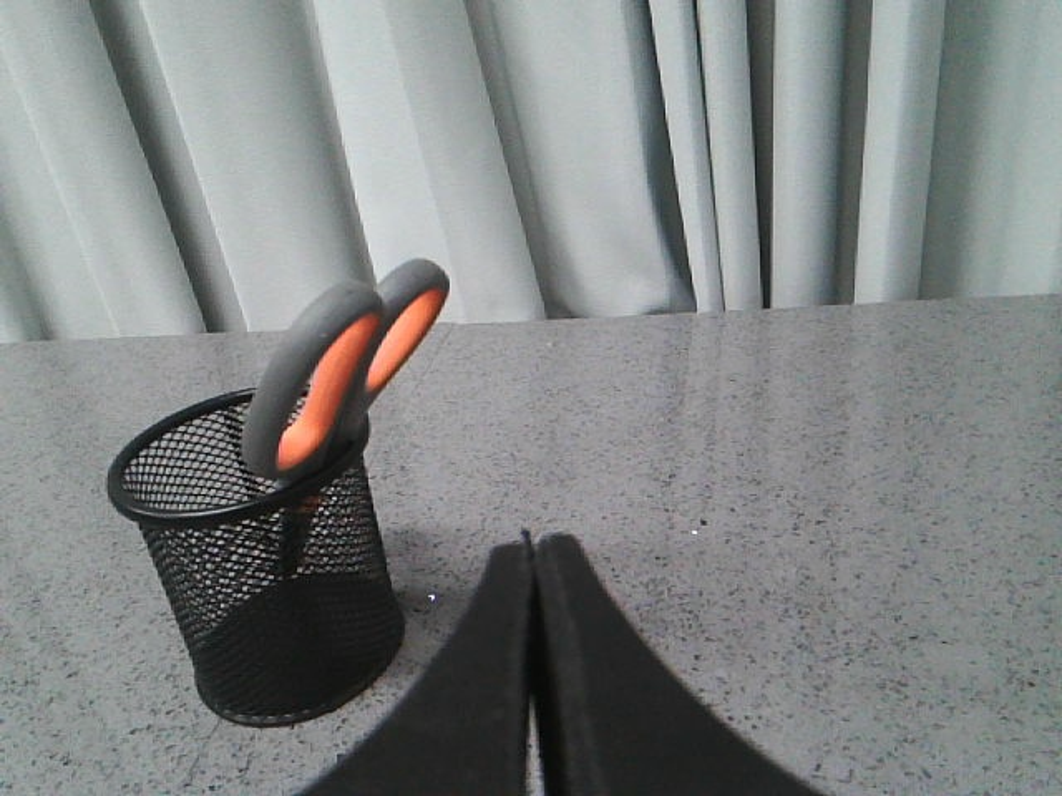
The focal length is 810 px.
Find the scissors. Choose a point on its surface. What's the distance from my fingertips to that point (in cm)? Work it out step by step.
Where the fingertips would meet: pixel (541, 601), depth ≈ 11.7 cm
Scissors: pixel (359, 332), depth ≈ 21.4 cm
Ahead = object depth - fingertip depth = 21.4 - 11.7 = 9.7 cm
Right of the fingertips ≈ -4.7 cm
Down from the fingertips ≈ -4.5 cm
Distance = √(ahead² + right² + down²) = √(9.7² + (-4.7)² + (-4.5)²) = 11.7 cm
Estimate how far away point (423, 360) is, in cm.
56.8
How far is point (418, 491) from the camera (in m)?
0.422
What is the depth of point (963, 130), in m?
0.548
